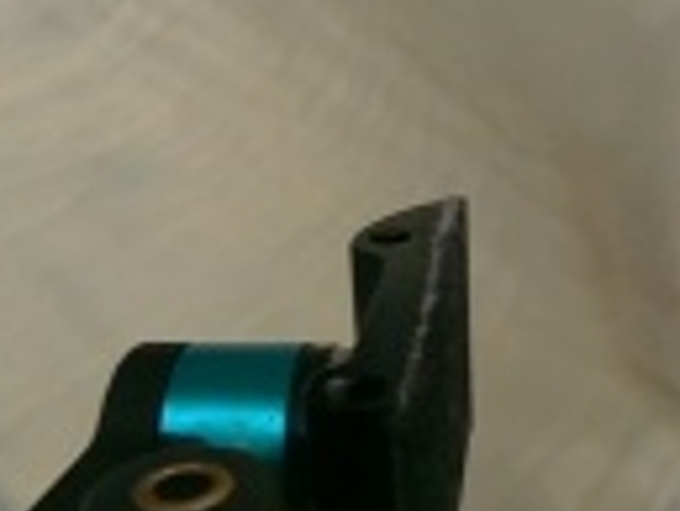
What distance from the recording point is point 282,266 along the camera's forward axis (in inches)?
7.28

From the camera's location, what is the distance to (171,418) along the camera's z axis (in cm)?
8.0

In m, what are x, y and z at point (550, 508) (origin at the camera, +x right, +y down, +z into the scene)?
(0.028, 0.033, 0.148)

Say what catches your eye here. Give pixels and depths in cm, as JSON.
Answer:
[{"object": "cloth", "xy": [55, 18], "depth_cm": 23.4}]

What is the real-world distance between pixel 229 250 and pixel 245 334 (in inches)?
0.68

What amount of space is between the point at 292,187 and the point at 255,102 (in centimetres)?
2.0

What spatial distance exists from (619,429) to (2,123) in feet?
0.411

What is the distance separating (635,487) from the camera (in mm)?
149

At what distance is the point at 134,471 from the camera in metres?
0.072

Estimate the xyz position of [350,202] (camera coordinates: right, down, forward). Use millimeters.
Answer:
(2, -9, 189)

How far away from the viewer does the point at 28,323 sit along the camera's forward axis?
187 millimetres

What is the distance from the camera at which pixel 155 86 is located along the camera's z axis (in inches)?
8.45

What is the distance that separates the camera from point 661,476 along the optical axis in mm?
150

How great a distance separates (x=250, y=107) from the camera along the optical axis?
205 mm

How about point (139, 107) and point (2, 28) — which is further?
point (2, 28)

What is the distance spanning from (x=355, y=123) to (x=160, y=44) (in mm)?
46

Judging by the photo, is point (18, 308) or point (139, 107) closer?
point (18, 308)
